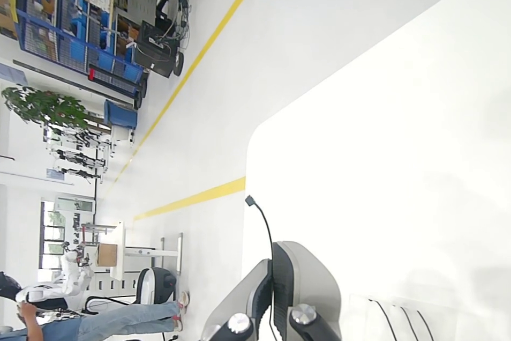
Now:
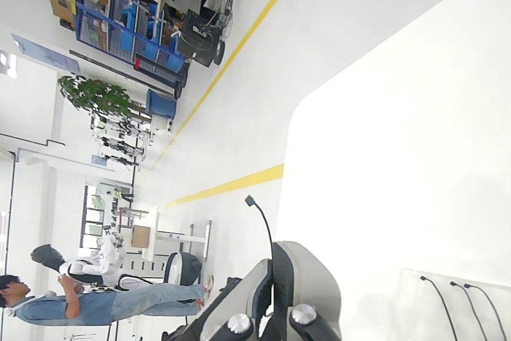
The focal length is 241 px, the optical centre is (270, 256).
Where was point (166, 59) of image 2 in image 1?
[123, 69]
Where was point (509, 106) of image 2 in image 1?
[424, 151]
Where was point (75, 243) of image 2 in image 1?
[33, 265]
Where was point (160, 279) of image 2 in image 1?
[132, 297]
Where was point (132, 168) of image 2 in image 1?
[93, 180]
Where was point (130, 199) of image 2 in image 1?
[93, 213]
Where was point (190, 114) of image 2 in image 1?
[153, 124]
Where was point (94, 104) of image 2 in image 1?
[45, 117]
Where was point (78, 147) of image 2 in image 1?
[30, 161]
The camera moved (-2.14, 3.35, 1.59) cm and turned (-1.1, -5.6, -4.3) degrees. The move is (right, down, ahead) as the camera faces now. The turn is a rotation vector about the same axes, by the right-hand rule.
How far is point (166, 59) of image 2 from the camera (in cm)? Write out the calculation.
Match in image 1: (123, 69)
Lens distortion: small
Corrected for the turn = (123, 69) rotated by (1.1, 5.6, 4.3) degrees = (165, 62)
Disparity in y = 62 − 59 = 3 px, too small to triangulate
Depth ≈ 423.8 cm
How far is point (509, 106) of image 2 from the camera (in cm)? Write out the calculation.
Match in image 1: (424, 151)
Lens distortion: small
Corrected for the turn = (424, 151) rotated by (1.1, 5.6, 4.3) degrees = (470, 151)
Disparity in y = 151 − 106 = 45 px
Pixels from centre = 151 − 256 = -105 px
Depth = (focal length × move down − pixels from centre × move ahead) / disparity = (241 × 3.35 − (-105) × 1.59) / 45 = (807.35 − (-166.95)) / 45 = 974.3 / 45 = 21.7 cm
